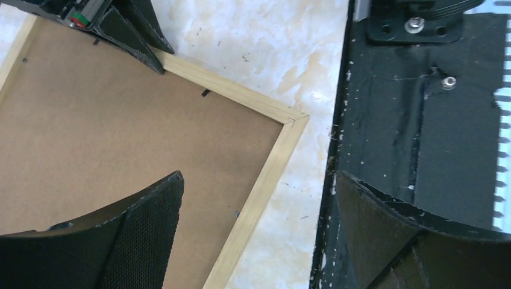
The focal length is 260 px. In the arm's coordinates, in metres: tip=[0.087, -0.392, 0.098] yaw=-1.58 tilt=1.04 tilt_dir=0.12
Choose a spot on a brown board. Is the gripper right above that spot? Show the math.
Brown board: at (109, 124)
Going straight down, the gripper lands at: (280, 181)
Error right in the picture ~ -0.175 m
Error up in the picture ~ 0.057 m
Picture right, in the arm's axes = (cos(yaw), sin(yaw)) = (cos(-1.58), sin(-1.58)) = (-0.009, -1.000)
Picture up, in the arm's axes = (-sin(yaw), cos(yaw)) = (1.000, -0.009)
Move = error right * picture right + error up * picture up = -0.175 * (-0.009, -1.000) + 0.057 * (1.000, -0.009) = (0.059, 0.174) m
Goal = tip + move = (0.087, -0.392) + (0.059, 0.174) = (0.146, -0.218) m
Distance to move = sqrt(0.059**2 + 0.174**2) = 0.184 m
Lined up (within 0.02 m)? 0.184 >= 0.02, so no
